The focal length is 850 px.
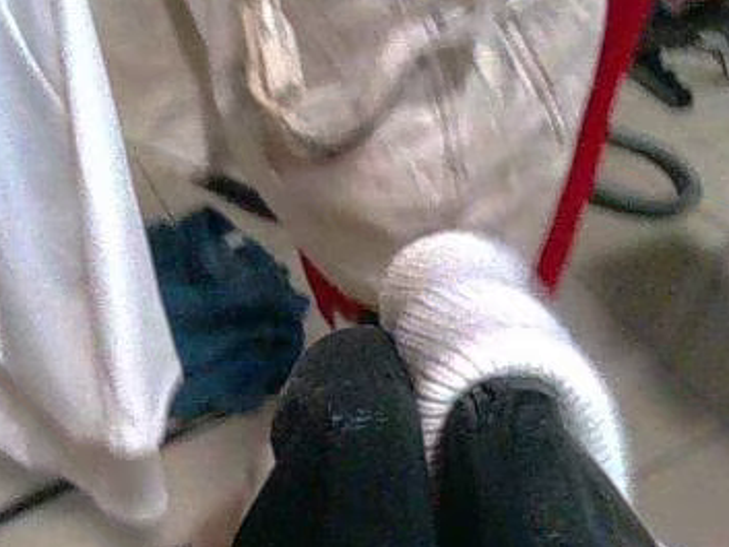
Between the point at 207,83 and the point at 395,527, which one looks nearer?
the point at 395,527

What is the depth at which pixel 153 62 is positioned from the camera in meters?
0.636

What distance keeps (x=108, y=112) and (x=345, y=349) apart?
0.329m

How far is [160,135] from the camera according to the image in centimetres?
66.8

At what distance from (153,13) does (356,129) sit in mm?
179

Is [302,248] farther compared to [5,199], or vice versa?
[302,248]

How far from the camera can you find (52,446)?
0.532 metres

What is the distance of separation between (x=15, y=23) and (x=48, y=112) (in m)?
0.041

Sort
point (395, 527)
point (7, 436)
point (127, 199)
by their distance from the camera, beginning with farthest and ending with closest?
1. point (7, 436)
2. point (127, 199)
3. point (395, 527)

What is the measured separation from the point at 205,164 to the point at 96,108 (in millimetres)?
308

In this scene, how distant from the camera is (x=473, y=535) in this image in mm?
65

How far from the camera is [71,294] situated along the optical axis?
42.9cm

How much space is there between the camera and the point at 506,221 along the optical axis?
67.4 cm

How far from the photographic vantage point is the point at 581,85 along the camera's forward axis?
2.011 feet

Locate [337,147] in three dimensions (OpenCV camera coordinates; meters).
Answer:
(-0.019, -0.088, 0.585)

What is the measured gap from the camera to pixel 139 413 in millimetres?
410

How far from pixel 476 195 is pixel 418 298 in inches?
22.37

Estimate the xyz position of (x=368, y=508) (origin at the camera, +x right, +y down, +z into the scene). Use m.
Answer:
(0.000, 0.018, 0.064)

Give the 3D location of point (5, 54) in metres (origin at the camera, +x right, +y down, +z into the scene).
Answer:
(-0.161, -0.098, 0.369)

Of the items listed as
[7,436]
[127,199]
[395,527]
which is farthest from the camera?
[7,436]

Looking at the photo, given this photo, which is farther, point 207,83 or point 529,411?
point 207,83

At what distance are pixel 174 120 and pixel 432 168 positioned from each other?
0.211 m

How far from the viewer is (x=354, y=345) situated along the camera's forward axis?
0.083 metres
